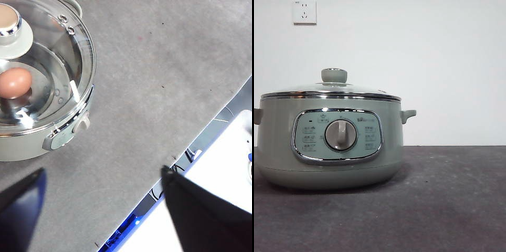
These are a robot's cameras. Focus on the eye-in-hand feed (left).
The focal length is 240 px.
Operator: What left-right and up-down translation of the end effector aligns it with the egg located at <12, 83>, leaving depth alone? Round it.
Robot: Slide 13 cm to the left and 1 cm up.
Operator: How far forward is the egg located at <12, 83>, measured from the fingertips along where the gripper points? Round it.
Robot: The egg located at <12, 83> is 24 cm ahead.
